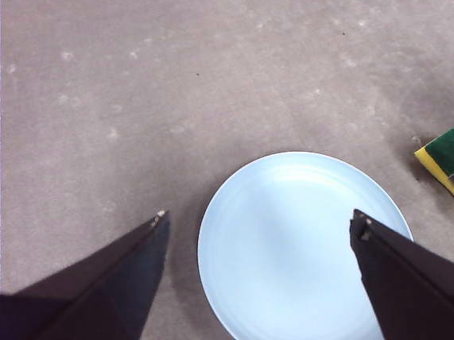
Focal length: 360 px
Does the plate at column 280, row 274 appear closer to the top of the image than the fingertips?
no
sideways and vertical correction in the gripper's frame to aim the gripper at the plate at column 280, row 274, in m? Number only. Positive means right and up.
(+0.019, -0.158)
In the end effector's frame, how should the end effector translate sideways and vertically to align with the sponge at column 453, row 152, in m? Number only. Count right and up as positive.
(+0.211, -0.070)
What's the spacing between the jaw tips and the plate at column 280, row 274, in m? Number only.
0.228
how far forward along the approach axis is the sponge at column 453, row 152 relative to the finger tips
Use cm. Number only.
25.6
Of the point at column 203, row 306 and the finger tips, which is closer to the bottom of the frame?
the point at column 203, row 306
